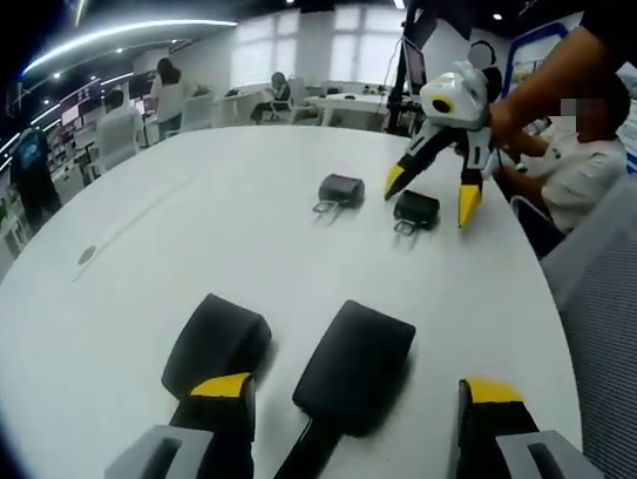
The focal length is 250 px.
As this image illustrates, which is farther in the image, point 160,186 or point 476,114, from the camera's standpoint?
point 160,186

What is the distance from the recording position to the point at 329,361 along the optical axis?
0.130 m

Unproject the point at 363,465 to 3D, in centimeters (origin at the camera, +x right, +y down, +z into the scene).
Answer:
(2.1, 13.0, 9.8)

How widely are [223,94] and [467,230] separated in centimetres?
540.6

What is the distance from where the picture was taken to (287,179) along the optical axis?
40.7 cm

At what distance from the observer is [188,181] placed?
0.431 m

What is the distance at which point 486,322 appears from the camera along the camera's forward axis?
0.173 metres

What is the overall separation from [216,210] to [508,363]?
1.241 feet

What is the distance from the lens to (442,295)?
0.663 ft

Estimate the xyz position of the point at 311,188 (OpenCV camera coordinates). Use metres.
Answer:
(-0.012, -0.077, 0.373)

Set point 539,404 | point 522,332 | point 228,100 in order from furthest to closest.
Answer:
point 228,100
point 522,332
point 539,404

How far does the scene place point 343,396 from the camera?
0.372ft

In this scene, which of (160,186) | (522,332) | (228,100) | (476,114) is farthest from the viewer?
(228,100)

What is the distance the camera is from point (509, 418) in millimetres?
52

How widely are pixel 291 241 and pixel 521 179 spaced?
87.8cm

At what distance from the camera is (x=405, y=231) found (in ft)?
0.923

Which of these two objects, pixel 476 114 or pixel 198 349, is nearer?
pixel 198 349

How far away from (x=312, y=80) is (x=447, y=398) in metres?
5.424

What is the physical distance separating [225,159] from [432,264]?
484 mm

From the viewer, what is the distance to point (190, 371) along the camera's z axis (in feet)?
0.408

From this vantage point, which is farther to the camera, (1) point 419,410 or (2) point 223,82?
(2) point 223,82

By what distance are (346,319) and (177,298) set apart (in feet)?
0.529

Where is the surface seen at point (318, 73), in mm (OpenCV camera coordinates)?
(-120, -3380, 4255)
